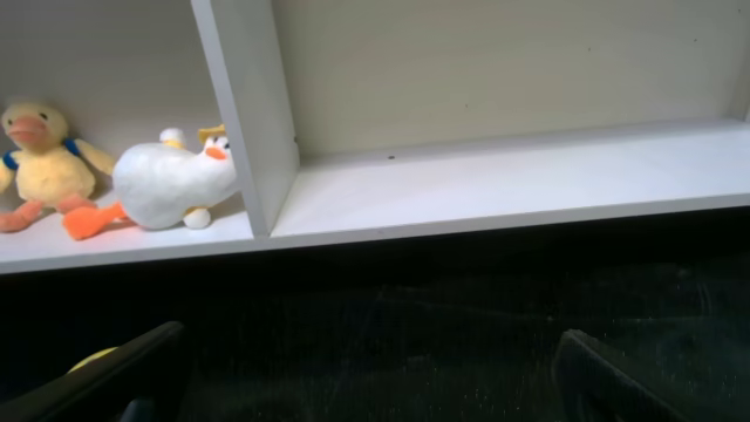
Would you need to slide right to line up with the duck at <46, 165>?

No.

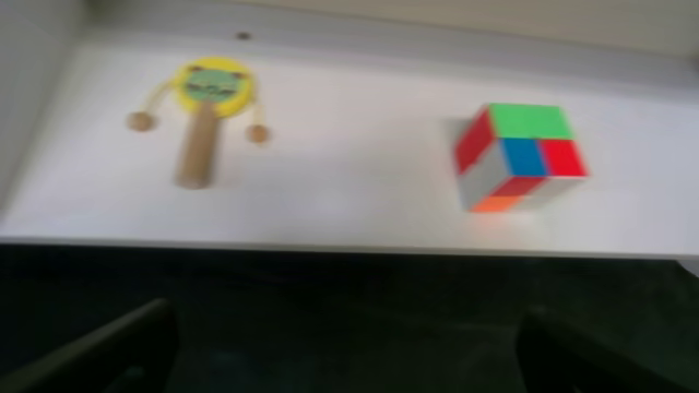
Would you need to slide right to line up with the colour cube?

Yes.

